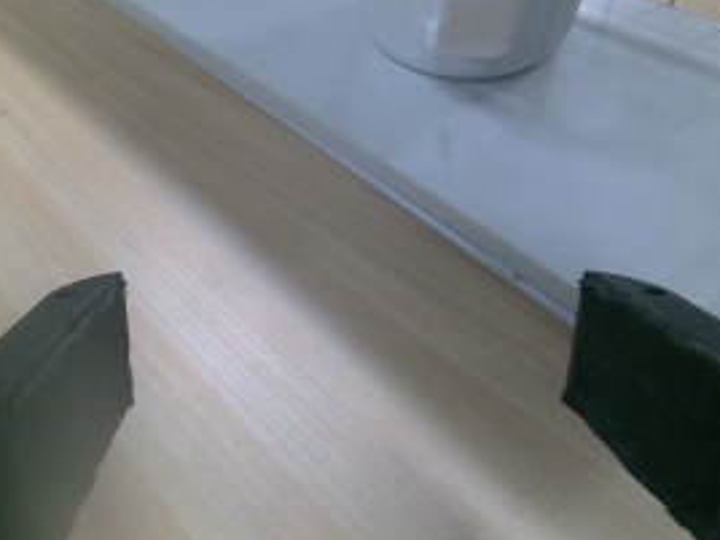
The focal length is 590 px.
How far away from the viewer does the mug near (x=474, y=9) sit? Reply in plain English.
It's 19.9 centimetres away.
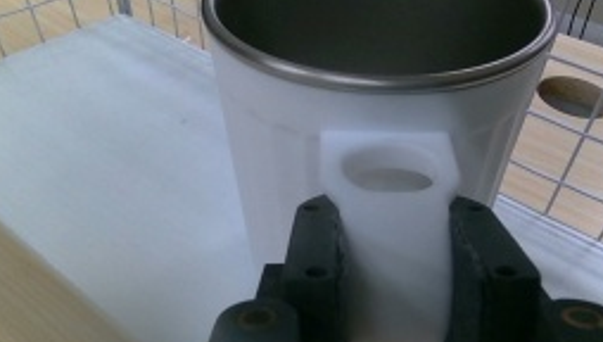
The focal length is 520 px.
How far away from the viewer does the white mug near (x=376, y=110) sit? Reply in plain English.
It's 9.2 centimetres away.
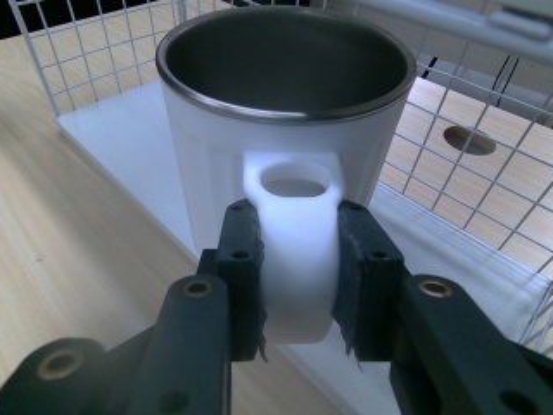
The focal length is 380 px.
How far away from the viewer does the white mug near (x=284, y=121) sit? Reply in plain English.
It's 9.1 centimetres away.
